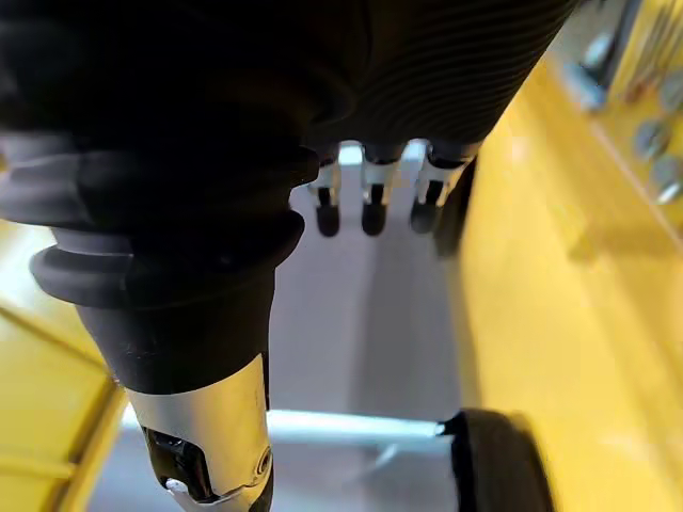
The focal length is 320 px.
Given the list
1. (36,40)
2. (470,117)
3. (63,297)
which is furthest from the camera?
(470,117)

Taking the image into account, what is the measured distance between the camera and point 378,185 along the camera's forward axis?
152 mm

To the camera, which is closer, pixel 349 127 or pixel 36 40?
pixel 36 40

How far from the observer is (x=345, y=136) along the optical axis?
9.3cm

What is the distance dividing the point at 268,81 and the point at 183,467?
0.095m

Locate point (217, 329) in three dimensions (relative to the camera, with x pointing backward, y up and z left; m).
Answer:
(-0.072, -0.013, 0.026)

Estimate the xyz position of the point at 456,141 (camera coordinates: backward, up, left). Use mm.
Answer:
(-98, 39, -37)

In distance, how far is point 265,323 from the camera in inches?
3.35

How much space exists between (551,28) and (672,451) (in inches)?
9.43

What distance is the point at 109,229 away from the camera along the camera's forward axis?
0.180 feet

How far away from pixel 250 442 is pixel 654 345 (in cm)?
25.0

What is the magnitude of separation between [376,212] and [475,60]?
0.096m

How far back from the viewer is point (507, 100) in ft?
0.285

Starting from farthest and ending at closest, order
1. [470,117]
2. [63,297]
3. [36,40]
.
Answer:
[470,117]
[63,297]
[36,40]

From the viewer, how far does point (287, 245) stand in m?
0.074

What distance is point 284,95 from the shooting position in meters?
0.056

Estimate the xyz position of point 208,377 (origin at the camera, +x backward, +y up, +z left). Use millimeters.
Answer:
(-77, -26, 30)

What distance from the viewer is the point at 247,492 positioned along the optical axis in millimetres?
103

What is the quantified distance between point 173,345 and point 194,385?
1.4 cm

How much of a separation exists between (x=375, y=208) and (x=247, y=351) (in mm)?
107

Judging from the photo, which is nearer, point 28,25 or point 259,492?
point 28,25

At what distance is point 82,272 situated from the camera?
5.9cm

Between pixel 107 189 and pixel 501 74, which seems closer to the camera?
pixel 107 189
